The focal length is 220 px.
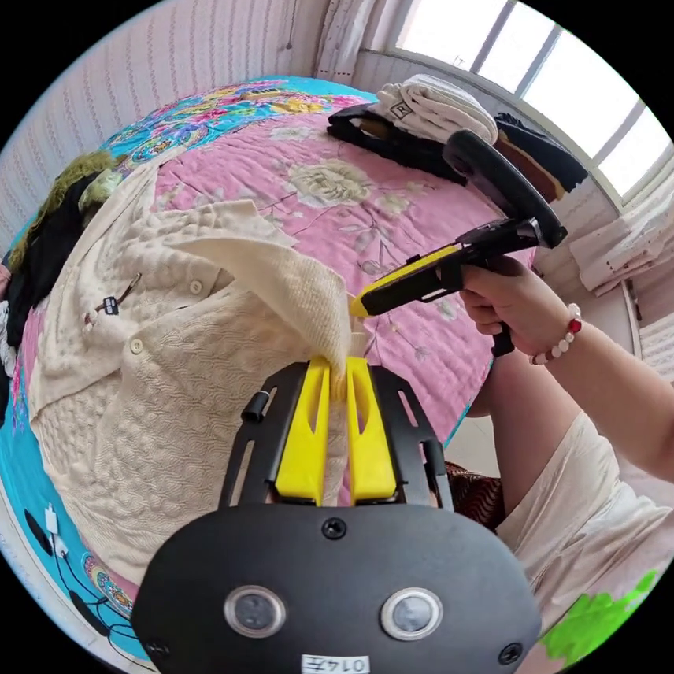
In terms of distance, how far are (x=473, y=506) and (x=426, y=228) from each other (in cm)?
62.2

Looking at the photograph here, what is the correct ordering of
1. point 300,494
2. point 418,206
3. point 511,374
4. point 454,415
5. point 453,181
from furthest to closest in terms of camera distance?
point 453,181 > point 418,206 > point 511,374 > point 454,415 > point 300,494

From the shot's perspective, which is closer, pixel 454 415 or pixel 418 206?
pixel 454 415

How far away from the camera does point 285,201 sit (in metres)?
0.391

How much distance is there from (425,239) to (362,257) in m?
0.148

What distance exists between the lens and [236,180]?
386 millimetres

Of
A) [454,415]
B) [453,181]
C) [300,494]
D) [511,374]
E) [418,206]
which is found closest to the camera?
[300,494]

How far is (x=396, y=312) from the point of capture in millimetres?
315

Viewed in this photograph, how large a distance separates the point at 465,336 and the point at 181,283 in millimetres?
440

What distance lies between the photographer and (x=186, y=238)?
0.314m

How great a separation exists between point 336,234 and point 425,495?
0.383m

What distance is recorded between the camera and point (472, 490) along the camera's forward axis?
15.63 inches

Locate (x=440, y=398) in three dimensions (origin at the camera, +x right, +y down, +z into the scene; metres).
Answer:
(0.147, 0.085, 0.285)

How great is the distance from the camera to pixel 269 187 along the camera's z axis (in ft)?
1.300

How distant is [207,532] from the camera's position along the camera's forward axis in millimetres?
38

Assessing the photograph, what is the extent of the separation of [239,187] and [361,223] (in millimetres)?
272

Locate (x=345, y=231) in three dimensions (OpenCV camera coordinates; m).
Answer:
(0.014, -0.184, 0.365)

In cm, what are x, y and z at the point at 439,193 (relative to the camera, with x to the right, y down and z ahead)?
(25.4, -36.7, 45.7)

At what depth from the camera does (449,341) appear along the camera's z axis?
315mm

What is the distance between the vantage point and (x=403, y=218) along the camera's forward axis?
394 millimetres

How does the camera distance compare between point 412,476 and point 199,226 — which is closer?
point 412,476

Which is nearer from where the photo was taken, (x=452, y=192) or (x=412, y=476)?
(x=412, y=476)

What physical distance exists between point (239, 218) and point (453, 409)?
47.6cm
